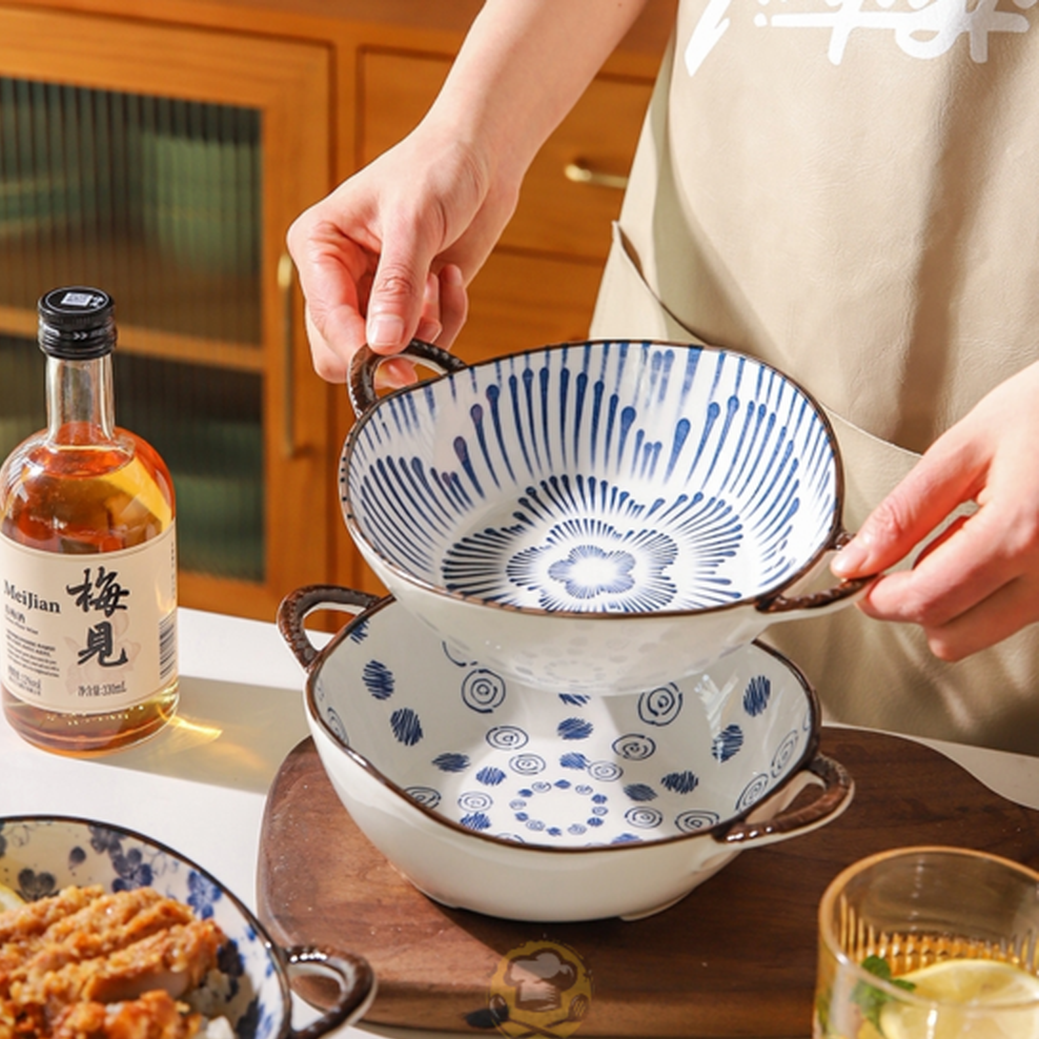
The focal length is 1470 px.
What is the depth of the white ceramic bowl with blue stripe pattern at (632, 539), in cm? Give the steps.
Opposite edges: (342, 509), (841, 509)
Real size: about 27.2 cm
Size in the image = 841 - 342 = 499 px
Distance from the camera = focal length * real size / size in the image = 1470 * 27.2 / 499 = 80.1 cm
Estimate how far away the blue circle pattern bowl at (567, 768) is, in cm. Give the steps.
Opposite edges: (304, 714), (855, 786)
Real size: about 30.1 cm
Size in the image = sqrt((855 - 304)^2 + (786 - 714)^2) = 556 px
Distance from the camera = focal length * real size / size in the image = 1470 * 30.1 / 556 = 79.6 cm
